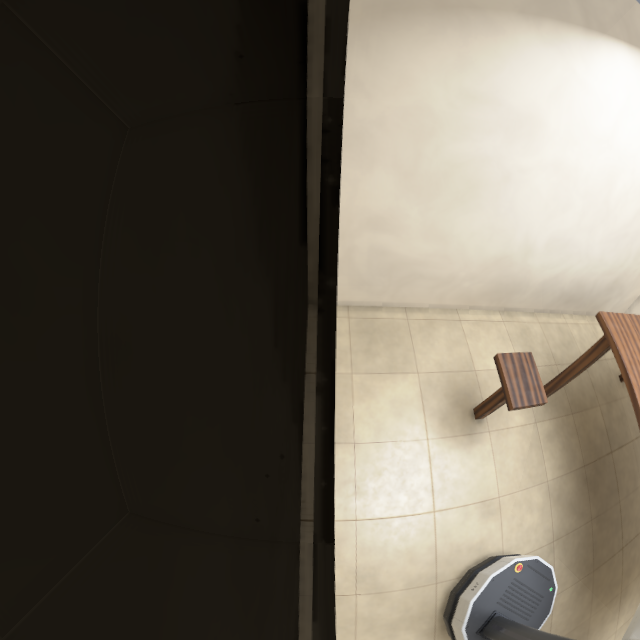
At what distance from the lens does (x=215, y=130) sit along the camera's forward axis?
125 millimetres

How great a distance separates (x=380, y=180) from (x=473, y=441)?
144.1 centimetres

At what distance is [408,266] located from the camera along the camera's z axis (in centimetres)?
158.3

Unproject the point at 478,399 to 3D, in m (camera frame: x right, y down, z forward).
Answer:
(0.950, 0.476, 1.471)

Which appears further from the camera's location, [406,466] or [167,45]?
[406,466]

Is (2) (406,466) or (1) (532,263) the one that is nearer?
(2) (406,466)

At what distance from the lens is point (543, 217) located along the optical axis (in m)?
1.199

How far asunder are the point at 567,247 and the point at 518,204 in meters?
0.627

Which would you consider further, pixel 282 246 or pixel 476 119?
pixel 476 119

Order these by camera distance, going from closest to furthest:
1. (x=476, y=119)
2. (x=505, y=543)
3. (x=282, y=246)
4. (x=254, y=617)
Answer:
1. (x=254, y=617)
2. (x=282, y=246)
3. (x=476, y=119)
4. (x=505, y=543)

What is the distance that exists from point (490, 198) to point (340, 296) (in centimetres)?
108.0

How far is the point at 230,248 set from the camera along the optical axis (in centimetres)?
17.8

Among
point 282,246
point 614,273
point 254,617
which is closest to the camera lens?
point 254,617

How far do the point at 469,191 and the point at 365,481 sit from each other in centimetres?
150.7

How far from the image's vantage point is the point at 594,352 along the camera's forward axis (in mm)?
1005

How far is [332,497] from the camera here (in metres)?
0.018

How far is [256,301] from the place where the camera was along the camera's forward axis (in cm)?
26.8

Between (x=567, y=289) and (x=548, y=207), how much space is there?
3.100ft

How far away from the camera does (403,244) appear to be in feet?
4.773

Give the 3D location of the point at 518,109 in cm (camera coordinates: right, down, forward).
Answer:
(86.2, -91.4, 77.0)

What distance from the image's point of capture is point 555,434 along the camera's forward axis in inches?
50.68

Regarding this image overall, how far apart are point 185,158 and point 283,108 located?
352 millimetres

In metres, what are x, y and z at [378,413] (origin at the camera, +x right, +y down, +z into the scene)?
(0.313, 0.499, 1.437)
